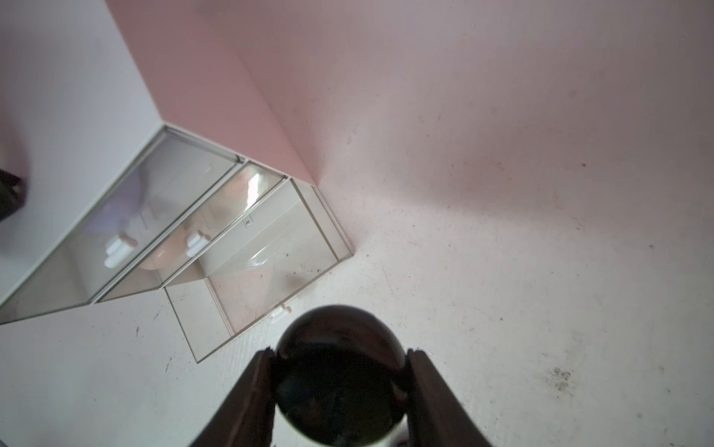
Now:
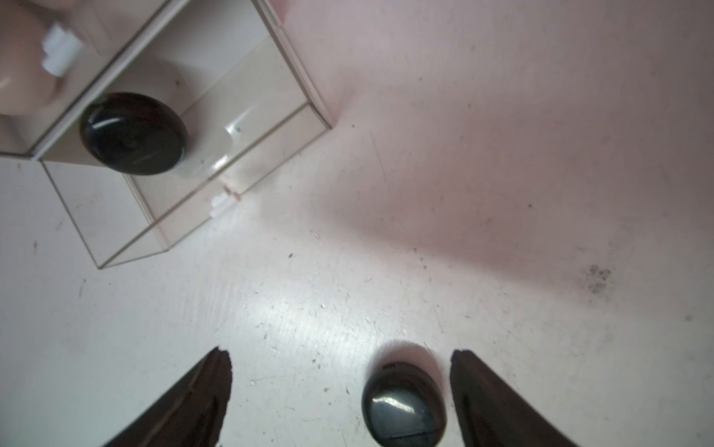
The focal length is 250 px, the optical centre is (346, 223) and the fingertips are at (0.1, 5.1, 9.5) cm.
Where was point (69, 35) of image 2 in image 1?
[202, 238]
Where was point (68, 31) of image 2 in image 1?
[202, 236]
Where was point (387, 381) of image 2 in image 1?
out of view
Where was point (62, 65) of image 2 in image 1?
[195, 252]
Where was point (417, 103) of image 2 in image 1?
[412, 242]
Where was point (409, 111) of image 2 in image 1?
[407, 247]
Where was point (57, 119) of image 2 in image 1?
[179, 266]
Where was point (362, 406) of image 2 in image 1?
out of view
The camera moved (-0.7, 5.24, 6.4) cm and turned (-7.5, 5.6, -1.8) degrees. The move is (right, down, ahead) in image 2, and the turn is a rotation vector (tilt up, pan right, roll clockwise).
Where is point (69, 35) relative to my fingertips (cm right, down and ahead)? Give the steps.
Same point in image 1: (202, 238)
Lens distortion: small, but non-square pixels can throw off triangulation
Depth by eye ~ 9.7 cm
Right of the camera ~ -10.8 cm
Down from the camera ~ -6.8 cm
Offset = (right, down, depth) - fingertips = (-10.8, -6.8, 9.7) - (0.1, 5.1, 9.5) = (-10.9, -11.9, 0.2) cm
Between the fingers? no
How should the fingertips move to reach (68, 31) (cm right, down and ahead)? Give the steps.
Same point in image 1: (202, 236)
Lens distortion: small, but non-square pixels can throw off triangulation
Depth by eye ~ 9.7 cm
Right of the camera ~ -10.8 cm
Down from the camera ~ -7.0 cm
Offset = (right, down, depth) - fingertips = (-10.8, -7.0, 9.7) - (0.1, 5.1, 9.5) = (-10.9, -12.1, 0.2) cm
Between the fingers? no
